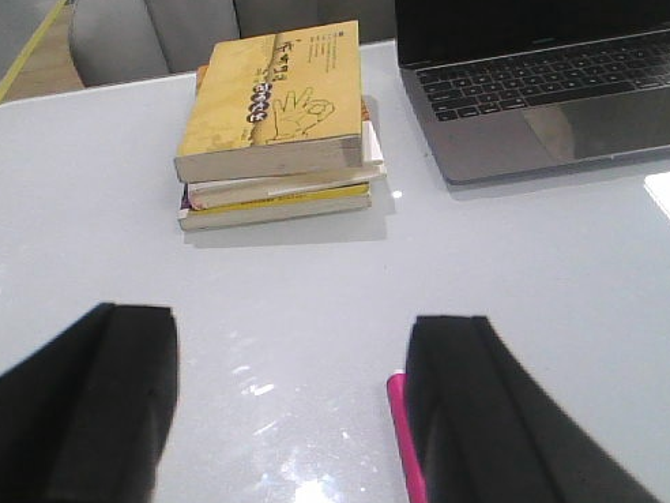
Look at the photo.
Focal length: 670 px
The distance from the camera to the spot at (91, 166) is 625mm.
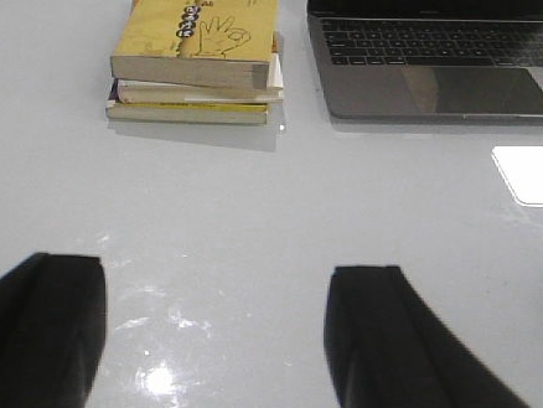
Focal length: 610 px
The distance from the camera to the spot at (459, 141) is 581mm.
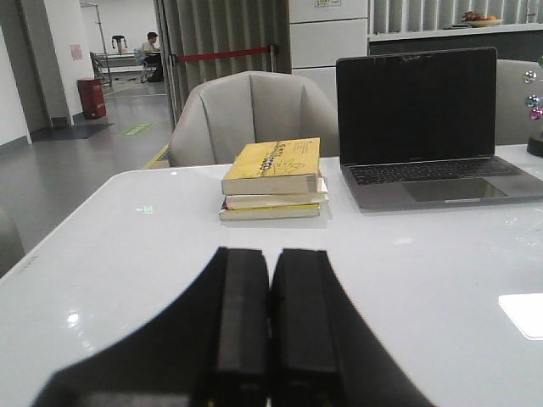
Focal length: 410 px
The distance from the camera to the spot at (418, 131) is 811mm.
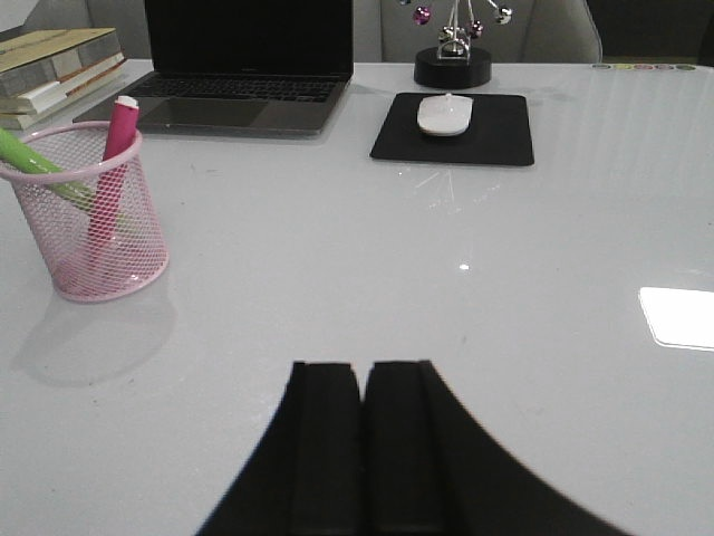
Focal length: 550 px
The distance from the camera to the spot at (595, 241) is 430mm.
